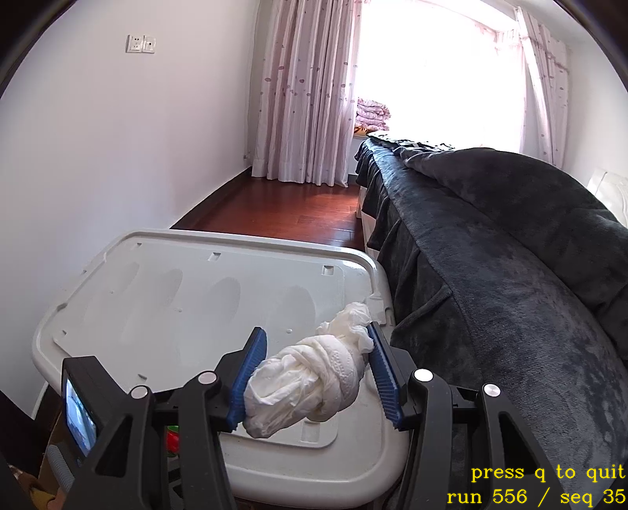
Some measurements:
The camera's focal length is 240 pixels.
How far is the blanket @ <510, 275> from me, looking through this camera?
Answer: 0.218 meters, roughly.
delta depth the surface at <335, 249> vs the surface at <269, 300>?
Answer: The surface at <335, 249> is farther by 0.116 meters.
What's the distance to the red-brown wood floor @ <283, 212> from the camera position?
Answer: Depth: 1.468 meters.
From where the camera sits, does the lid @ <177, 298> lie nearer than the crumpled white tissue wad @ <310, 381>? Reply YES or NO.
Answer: NO.
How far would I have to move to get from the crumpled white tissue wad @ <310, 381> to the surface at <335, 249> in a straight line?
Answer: roughly 0.410 meters
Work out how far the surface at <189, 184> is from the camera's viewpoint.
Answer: Close to 1.125 meters.
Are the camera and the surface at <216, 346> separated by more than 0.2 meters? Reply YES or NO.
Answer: YES.
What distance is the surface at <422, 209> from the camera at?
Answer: About 0.377 meters from the camera.
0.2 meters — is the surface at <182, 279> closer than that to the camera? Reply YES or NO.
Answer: NO.
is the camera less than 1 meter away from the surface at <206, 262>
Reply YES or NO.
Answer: YES.
